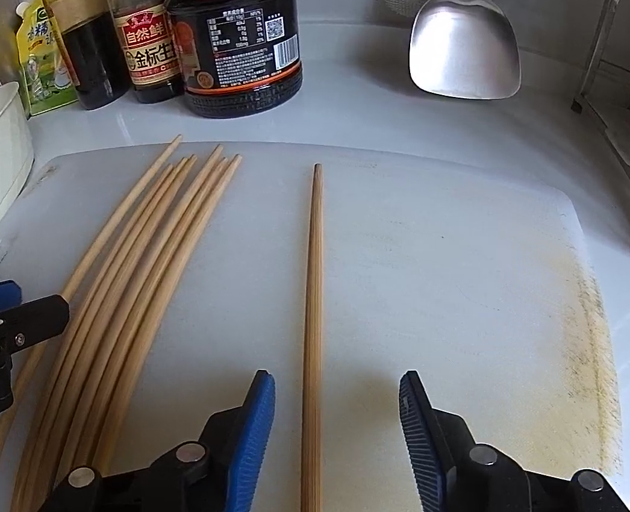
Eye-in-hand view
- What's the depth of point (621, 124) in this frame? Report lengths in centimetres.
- Around 23.6 centimetres
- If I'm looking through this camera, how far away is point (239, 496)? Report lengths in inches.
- Around 2.6 inches
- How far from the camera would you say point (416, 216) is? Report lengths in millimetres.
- Around 175 millimetres
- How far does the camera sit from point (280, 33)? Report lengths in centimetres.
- Around 23.6 centimetres
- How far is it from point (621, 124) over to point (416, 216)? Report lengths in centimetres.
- Around 25.8 centimetres
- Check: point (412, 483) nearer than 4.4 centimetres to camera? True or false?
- False
